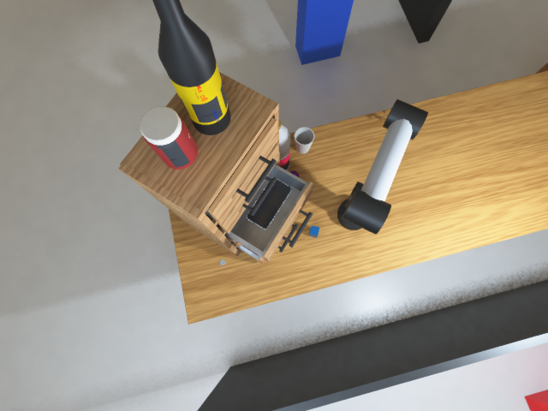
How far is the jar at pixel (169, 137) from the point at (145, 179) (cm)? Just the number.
14.0

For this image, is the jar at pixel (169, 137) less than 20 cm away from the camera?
No.

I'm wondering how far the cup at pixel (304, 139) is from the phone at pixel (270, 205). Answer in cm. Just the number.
40.1

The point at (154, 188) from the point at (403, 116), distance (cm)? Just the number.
67.2

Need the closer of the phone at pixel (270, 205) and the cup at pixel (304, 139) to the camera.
phone

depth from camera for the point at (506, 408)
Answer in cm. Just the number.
154.1

